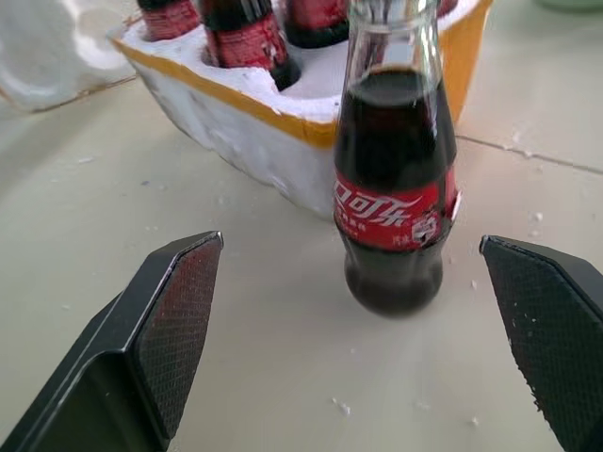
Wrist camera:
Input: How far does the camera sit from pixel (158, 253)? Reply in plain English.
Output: Pixel (158, 253) appears at a camera distance of 79 mm.
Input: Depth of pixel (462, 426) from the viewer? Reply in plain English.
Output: The camera sees pixel (462, 426) at a depth of 172 mm.
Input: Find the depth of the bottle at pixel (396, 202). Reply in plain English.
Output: The bottle at pixel (396, 202) sits 147 mm from the camera.
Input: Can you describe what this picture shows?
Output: Two black gripper jaws are open on either side of a glass bottle of dark cola with a red label, with a white foam box holding more bottles behind it on a pale surface.
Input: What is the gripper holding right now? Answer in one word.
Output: Nothing
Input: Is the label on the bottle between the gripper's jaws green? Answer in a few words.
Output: No, it's red.
